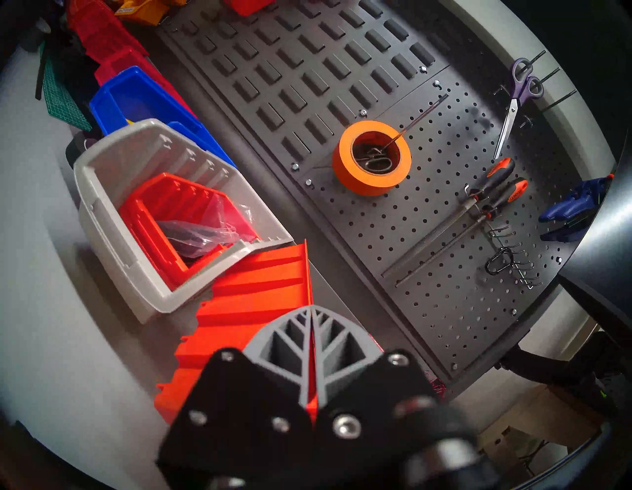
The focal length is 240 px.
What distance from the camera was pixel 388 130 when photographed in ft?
1.188

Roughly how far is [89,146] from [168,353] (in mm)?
305

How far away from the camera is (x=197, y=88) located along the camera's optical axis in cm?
41.7

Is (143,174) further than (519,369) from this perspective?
No

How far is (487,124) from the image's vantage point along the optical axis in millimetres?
394

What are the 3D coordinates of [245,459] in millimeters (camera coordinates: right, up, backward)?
(-14, -45, -43)

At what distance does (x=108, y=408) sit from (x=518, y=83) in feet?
2.064

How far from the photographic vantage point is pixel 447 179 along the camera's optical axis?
0.399 metres

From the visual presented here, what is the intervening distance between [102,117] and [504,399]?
95.0 cm

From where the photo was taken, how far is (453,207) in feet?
1.308

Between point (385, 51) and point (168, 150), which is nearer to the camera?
point (168, 150)

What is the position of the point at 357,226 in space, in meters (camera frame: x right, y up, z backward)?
(0.078, 0.028, -0.406)

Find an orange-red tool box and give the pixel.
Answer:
(253, 301)

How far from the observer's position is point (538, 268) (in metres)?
0.393

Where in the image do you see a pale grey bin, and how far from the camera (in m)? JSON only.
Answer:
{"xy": [112, 219], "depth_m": 0.160}

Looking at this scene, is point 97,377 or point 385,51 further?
point 385,51

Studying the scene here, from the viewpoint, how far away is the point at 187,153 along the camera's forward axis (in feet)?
0.802

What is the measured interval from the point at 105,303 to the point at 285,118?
0.376 metres

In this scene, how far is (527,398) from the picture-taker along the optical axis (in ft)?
1.562
